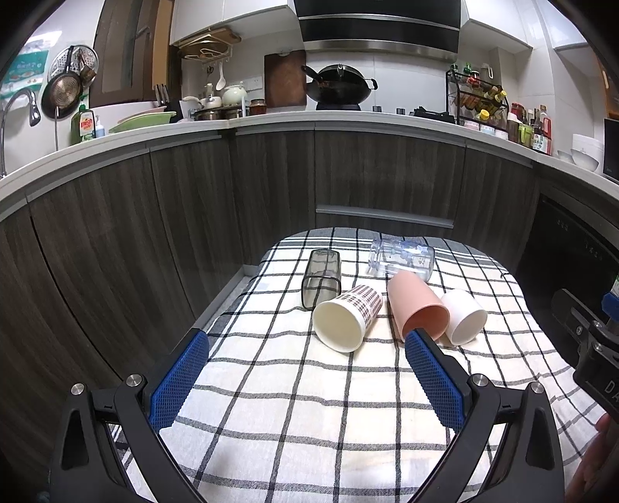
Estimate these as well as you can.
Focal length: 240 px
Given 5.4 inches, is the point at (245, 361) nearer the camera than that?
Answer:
no
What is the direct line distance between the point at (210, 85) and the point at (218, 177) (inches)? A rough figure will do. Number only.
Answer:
29
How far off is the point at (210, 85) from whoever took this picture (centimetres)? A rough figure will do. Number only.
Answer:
102
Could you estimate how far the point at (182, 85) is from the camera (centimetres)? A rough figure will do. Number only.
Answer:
111
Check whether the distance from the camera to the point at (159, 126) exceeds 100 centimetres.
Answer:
no
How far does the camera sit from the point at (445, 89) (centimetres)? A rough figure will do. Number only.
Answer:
92
